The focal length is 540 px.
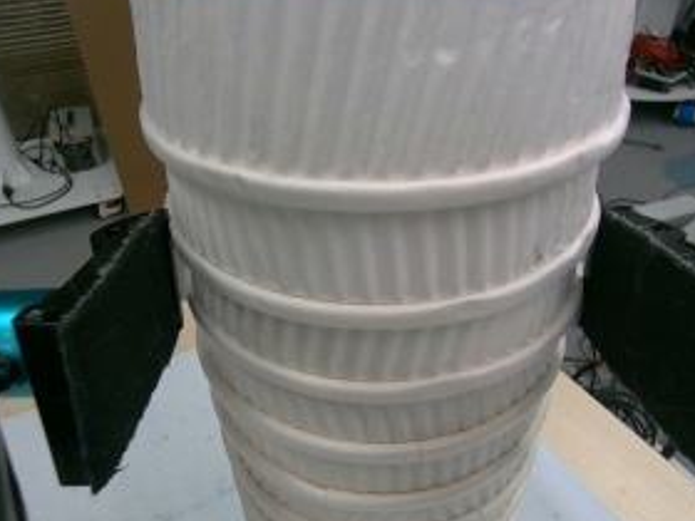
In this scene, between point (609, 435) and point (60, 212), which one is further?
point (60, 212)

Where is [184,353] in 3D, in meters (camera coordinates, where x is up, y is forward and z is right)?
(-0.075, 0.430, -0.131)

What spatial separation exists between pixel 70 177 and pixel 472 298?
210.5 centimetres

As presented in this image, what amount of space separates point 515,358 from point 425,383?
0.055ft

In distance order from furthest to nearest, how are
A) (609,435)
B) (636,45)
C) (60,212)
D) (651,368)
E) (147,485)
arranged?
(636,45)
(60,212)
(609,435)
(147,485)
(651,368)

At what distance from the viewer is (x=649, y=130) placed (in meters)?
2.39

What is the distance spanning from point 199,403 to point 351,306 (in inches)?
13.53

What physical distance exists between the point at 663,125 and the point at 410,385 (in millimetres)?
2809

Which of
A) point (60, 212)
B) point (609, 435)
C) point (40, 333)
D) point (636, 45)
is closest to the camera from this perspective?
point (40, 333)

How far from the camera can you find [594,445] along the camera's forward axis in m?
0.36

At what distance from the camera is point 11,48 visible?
6.528ft

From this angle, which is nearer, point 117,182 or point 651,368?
point 651,368

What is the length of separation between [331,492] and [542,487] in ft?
0.89

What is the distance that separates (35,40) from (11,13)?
11.4cm

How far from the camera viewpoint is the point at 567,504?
322 millimetres

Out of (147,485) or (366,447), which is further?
(147,485)

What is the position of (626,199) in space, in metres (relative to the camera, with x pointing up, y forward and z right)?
(0.213, 1.918, 0.983)

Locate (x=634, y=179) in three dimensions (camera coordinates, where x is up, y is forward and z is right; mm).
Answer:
(301, 2039, 1072)

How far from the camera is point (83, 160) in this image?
1.96 metres

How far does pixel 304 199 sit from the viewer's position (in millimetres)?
70

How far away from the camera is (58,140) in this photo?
6.502 ft

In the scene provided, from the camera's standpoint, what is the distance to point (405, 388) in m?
0.09

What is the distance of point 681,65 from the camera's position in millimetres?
2457
